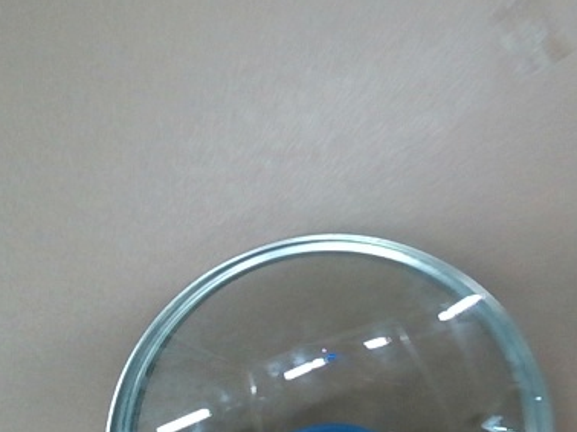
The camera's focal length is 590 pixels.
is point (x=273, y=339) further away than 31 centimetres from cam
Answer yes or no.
No.
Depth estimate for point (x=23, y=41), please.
Looks like 23.7 centimetres.
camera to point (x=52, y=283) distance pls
Its depth is about 23.6 centimetres.
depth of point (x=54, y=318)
23.6 centimetres from the camera.
